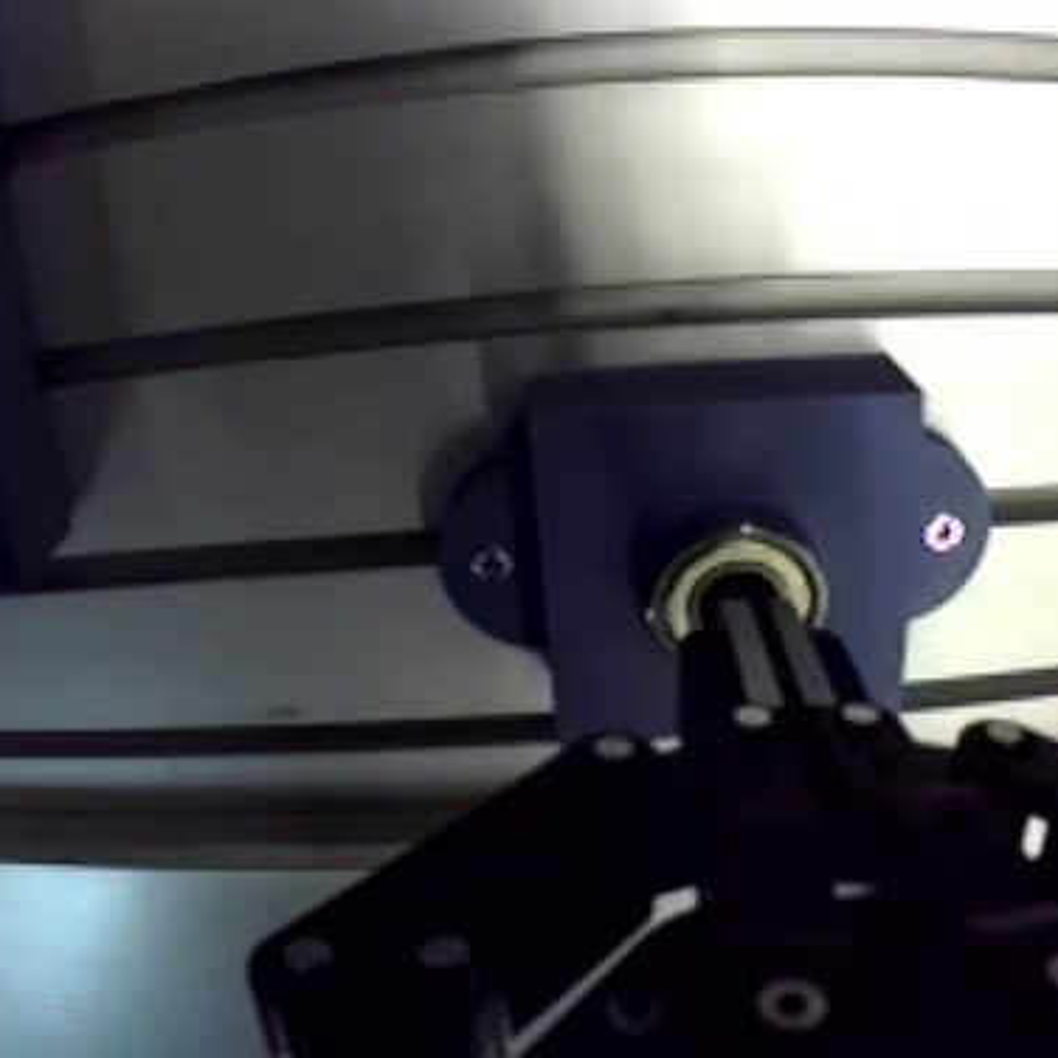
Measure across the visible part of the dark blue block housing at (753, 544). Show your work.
True size ≈ 11.9 cm
Edge pixels: (436, 567), (989, 528)
Size in the image = sqrt((989 - 436)^2 + (567 - 528)^2) = 554 px
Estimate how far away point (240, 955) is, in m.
0.28
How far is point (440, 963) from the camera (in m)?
0.10
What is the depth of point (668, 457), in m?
0.20
